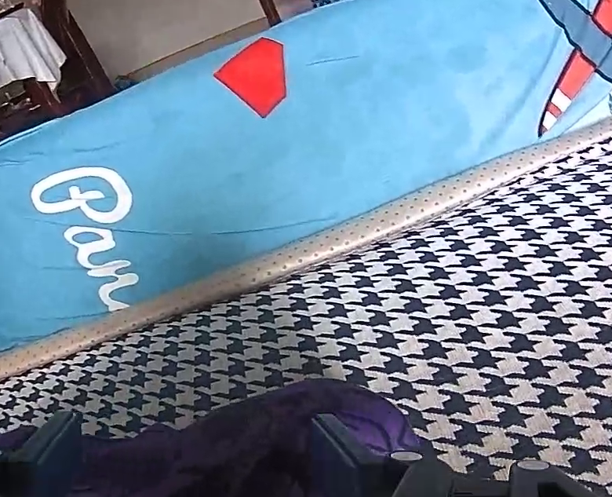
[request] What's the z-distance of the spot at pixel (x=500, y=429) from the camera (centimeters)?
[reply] 28.2
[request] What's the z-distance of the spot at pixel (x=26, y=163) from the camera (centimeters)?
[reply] 45.8
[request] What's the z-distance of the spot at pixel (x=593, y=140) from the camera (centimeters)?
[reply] 45.9
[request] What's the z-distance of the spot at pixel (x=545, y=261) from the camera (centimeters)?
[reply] 37.0
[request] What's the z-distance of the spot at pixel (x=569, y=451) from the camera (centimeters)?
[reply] 25.6
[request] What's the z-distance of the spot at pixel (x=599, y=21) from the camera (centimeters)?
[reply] 46.7
